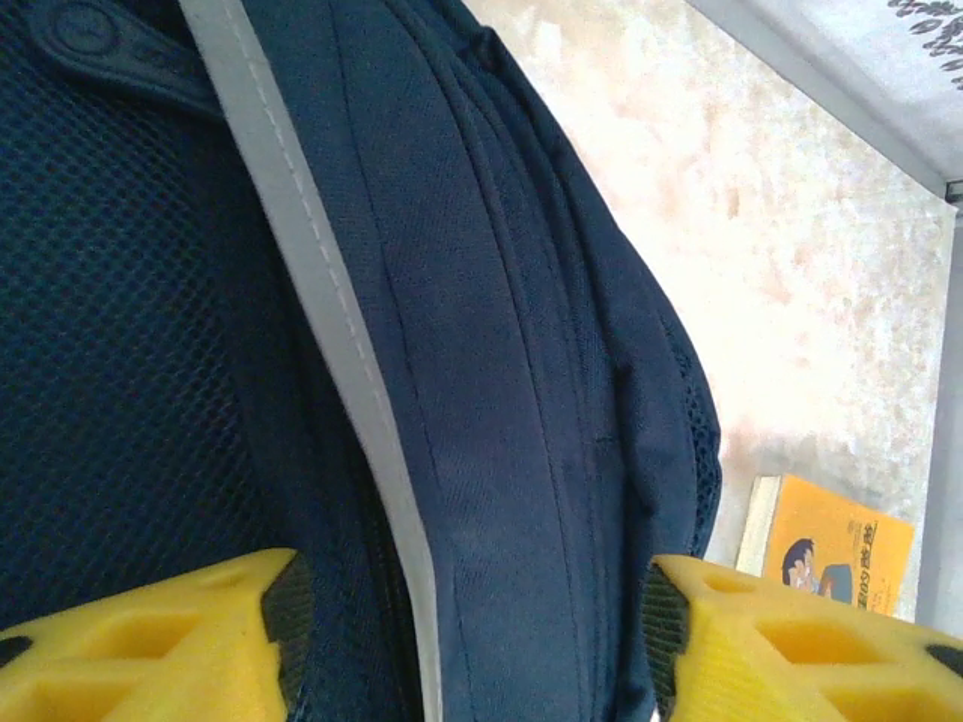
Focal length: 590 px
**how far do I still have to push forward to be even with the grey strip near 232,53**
3 cm

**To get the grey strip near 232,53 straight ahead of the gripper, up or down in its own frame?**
Up

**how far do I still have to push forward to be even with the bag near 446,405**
3 cm

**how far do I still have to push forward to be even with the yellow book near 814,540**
21 cm

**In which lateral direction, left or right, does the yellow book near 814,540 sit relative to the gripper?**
Right

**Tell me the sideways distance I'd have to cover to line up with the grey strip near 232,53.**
4 cm left

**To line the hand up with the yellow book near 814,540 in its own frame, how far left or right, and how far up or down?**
21 cm right; 18 cm down

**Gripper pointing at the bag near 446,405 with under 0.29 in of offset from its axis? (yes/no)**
No

